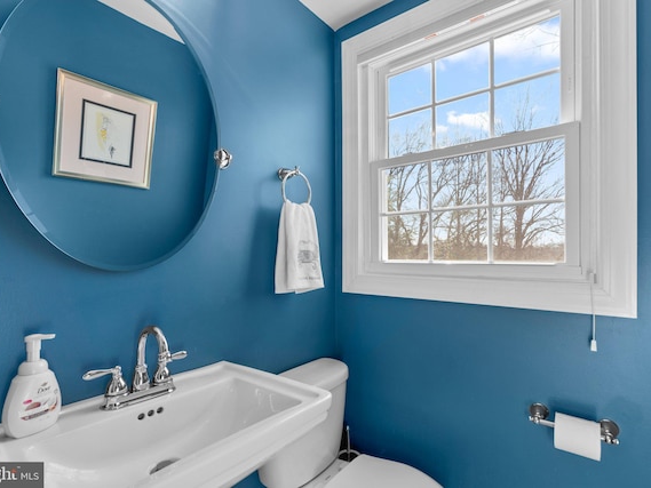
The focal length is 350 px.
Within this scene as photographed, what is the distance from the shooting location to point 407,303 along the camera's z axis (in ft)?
4.74

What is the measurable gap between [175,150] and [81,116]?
0.82 ft

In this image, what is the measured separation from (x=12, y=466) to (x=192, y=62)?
108 cm

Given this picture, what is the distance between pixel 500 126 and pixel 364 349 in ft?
3.51

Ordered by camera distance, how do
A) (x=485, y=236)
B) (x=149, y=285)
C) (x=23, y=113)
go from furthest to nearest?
(x=485, y=236) > (x=149, y=285) > (x=23, y=113)

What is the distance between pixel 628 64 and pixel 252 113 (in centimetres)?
118

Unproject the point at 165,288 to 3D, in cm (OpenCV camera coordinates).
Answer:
(-47, 13, 104)

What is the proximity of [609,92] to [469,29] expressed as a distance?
1.86ft

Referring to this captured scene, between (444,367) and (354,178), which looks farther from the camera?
(354,178)

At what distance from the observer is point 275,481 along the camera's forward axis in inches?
46.8

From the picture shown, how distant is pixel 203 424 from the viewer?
0.99 meters

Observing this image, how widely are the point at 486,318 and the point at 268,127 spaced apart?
1.08 meters

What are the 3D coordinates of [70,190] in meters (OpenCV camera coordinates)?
(-0.62, -0.13, 0.86)

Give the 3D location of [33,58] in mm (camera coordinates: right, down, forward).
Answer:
(-657, -418, 798)

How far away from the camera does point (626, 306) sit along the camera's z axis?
0.99 meters

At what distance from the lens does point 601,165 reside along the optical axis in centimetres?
103

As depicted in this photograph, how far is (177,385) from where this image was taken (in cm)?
101

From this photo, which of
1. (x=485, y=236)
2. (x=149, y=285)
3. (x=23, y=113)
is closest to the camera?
(x=23, y=113)

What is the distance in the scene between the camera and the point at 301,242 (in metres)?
1.36

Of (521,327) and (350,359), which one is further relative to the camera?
(350,359)

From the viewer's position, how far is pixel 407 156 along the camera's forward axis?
1505mm

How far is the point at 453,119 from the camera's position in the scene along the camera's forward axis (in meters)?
1.41

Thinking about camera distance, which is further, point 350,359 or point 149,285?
point 350,359
